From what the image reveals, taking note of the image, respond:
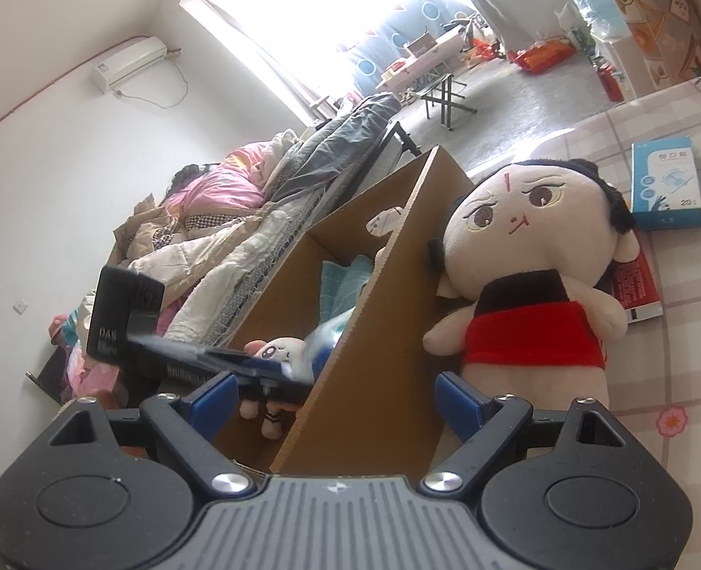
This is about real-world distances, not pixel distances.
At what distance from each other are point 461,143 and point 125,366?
194.6 centimetres

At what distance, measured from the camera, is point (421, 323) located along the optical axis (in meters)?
0.268

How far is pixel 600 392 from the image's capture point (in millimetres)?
166

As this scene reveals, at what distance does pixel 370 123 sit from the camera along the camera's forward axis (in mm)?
1197

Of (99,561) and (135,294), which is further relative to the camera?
(135,294)

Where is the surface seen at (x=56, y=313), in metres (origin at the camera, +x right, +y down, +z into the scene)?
(-2.001, 0.188, 1.899)

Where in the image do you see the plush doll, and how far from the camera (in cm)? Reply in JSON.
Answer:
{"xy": [526, 270], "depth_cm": 20.7}

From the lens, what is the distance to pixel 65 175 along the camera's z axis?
207.5 cm

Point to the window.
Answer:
(321, 20)

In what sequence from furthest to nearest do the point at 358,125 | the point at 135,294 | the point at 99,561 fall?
1. the point at 358,125
2. the point at 135,294
3. the point at 99,561

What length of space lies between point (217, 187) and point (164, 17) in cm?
295.0

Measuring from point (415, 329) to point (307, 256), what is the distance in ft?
1.079

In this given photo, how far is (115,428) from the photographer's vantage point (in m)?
0.072

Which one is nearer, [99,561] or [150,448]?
[99,561]

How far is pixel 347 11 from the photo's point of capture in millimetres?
2928

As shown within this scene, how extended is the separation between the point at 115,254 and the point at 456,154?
5.356 feet

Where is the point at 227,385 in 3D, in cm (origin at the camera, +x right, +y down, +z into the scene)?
(-4.1, 3.4, 11.5)

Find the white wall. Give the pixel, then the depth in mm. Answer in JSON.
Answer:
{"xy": [47, 167], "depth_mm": 1979}

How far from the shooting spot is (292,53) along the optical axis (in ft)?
10.259

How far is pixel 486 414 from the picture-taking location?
0.303 ft
